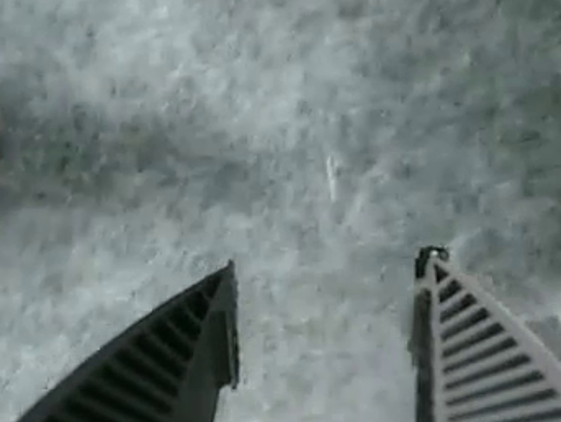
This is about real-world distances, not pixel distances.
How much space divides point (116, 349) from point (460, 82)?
97mm

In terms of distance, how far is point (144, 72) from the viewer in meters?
0.15

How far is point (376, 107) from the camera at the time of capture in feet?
0.53

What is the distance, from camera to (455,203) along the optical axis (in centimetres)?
16.4

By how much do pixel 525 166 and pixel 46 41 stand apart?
107 mm

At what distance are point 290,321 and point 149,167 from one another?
44 mm

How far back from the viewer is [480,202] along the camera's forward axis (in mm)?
165

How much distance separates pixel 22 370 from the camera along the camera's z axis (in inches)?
5.99

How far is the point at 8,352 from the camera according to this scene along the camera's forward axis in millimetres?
151

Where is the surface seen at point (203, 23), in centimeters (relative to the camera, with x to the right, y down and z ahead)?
(-1.6, -3.9, 15.3)

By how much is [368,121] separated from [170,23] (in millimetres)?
47

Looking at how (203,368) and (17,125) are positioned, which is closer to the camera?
(203,368)

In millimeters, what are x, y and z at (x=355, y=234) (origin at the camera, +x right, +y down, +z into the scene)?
(16, 5, 161)

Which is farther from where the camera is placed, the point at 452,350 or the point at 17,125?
the point at 17,125

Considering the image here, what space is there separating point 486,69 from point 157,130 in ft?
0.24

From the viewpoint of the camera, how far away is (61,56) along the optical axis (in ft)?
0.49

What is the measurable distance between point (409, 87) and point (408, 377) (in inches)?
2.52

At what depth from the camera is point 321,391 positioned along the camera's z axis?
0.532 feet

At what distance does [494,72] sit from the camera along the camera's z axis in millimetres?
164

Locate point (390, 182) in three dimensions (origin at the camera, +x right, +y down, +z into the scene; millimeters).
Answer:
(24, -6, 161)

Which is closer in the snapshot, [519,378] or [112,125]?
[519,378]
